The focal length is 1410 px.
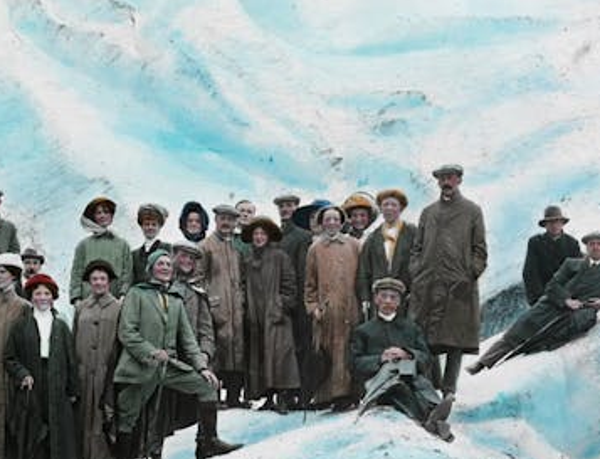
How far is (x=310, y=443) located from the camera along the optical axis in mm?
8065

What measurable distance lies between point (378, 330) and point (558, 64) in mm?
4682

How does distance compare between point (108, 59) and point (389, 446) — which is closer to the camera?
point (389, 446)

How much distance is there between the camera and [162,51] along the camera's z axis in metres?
13.3

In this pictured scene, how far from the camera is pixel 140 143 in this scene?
12.9 meters

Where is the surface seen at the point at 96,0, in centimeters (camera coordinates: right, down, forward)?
(-195, -219, 1365)

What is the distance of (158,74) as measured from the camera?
13260 mm

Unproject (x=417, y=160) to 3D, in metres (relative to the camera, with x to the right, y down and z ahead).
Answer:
(1.03, -0.60, 12.31)

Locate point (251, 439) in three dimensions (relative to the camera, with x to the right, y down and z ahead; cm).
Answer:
(-31, 133, 890)

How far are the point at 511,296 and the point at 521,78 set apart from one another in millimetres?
2525

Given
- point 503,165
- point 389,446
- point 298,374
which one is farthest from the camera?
point 503,165

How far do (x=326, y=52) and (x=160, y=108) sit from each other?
162cm

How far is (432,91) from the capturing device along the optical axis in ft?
41.2

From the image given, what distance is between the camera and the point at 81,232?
12.0 metres

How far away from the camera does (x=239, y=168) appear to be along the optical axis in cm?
1263

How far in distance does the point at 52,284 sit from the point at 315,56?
5.05 m

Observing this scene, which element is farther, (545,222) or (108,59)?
(108,59)

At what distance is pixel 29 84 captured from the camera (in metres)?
13.2

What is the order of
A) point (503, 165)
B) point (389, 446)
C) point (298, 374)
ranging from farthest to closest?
point (503, 165) > point (298, 374) > point (389, 446)

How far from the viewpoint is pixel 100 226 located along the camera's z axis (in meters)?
9.38

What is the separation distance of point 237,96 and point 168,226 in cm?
140

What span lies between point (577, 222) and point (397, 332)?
311 cm
